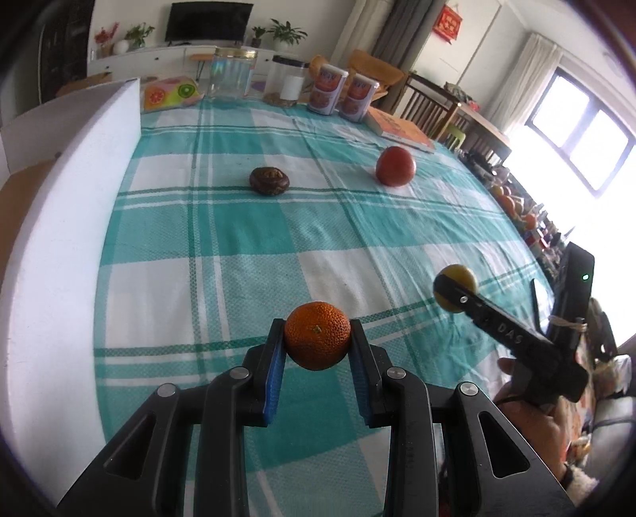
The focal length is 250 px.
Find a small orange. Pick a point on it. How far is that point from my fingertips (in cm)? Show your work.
Where the fingertips would meet: at (314, 327), depth ≈ 13.1 cm
Small orange: at (317, 341), depth ≈ 9.9 cm
Forward = object depth - fingertip depth = 9.9 - 13.1 = -3.2 cm
Right of the fingertips ≈ 0.1 cm
Down from the fingertips ≈ -0.2 cm
Total distance = √(forward² + right² + down²) = √((-3.2)² + 0.1² + (-0.2)²) = 3.2 cm
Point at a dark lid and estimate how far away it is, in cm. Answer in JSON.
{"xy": [289, 61], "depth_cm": 38.1}
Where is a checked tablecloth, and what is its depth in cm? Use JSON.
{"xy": [247, 255], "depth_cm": 21.3}
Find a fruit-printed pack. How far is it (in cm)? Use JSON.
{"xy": [169, 92], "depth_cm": 31.7}
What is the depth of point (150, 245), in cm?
18.5
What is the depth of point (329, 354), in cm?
10.0
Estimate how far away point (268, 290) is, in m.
0.202
